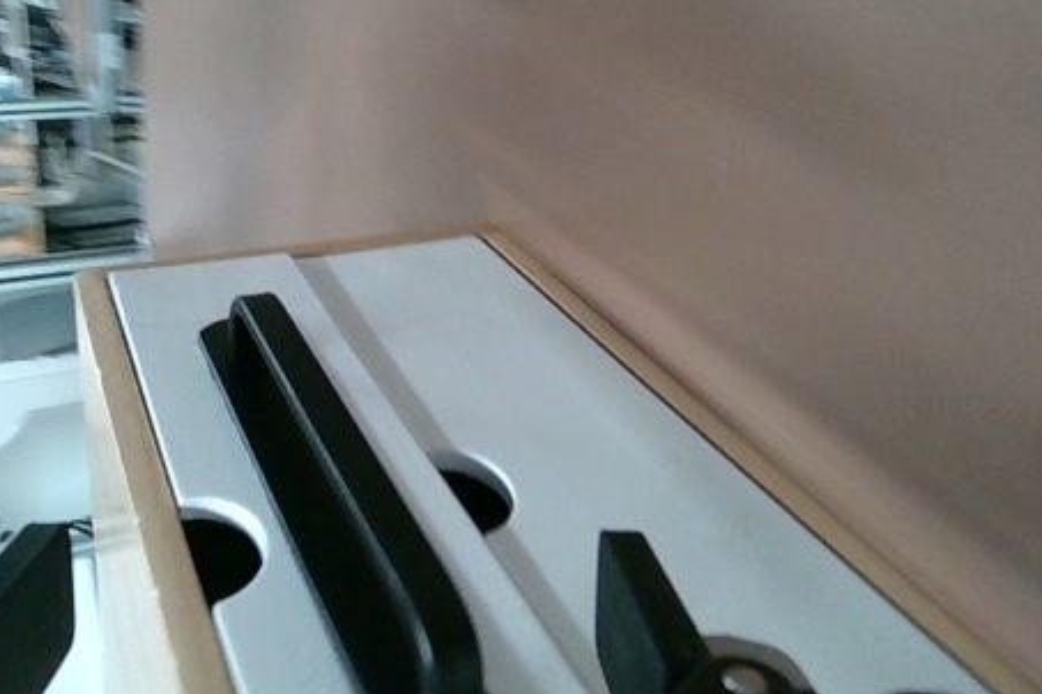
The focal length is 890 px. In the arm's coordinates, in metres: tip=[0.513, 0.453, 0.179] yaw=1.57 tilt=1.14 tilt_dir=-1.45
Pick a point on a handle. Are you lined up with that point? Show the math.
Handle: at (341, 525)
Where the gripper would land if lowered vertically: (964, 371)
Error right in the picture: about -0.064 m
Error up in the picture: about -0.038 m
Picture right, in the arm's axes = (cos(yaw), sin(yaw)) = (cos(1.57), sin(1.57)) = (0.001, 1.000)
Picture up, in the arm's axes = (-sin(yaw), cos(yaw)) = (-1.000, 0.001)
Move = error right * picture right + error up * picture up = -0.064 * (0.001, 1.000) + (-0.038) * (-1.000, 0.001) = (0.038, -0.064) m
New position = tip + move = (0.513, 0.453) + (0.038, -0.064) = (0.551, 0.389) m
Length of the move = sqrt(0.038^2 + (-0.064)^2) = 0.074 m
Lined up (within 0.02 m)? 0.074 >= 0.02, so no
